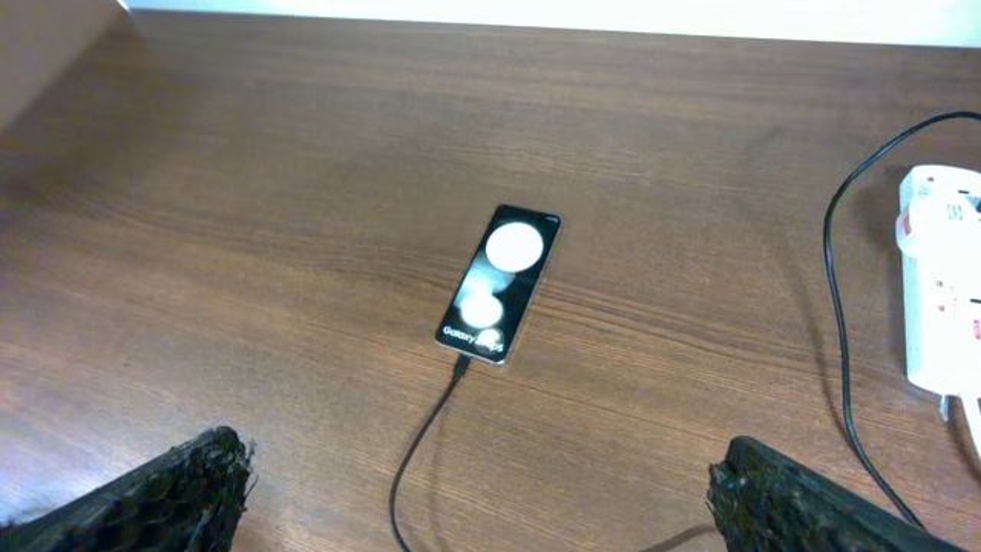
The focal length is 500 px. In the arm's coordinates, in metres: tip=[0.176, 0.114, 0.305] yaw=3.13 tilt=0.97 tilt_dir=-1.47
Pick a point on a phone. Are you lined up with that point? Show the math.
Phone: pixel (479, 328)
Going straight down, the gripper lands at: (558, 539)
Gap right in the picture ~ -0.061 m
Gap up in the picture ~ 0.172 m
Picture right, in the arm's axes = (cos(yaw), sin(yaw)) = (cos(3.13), sin(3.13)) = (-1.000, 0.012)
Picture up, in the arm's axes = (-sin(yaw), cos(yaw)) = (-0.012, -1.000)
Move = gap right * picture right + gap up * picture up = -0.061 * (-1.000, 0.012) + 0.172 * (-0.012, -1.000) = (0.059, -0.173) m
Target = tip + move = (0.176, 0.114) + (0.059, -0.173) = (0.235, -0.059) m
Distance to move = sqrt(0.059**2 + (-0.173)**2) = 0.183 m
Lined up (within 0.02 m)? 0.183 >= 0.02, so no
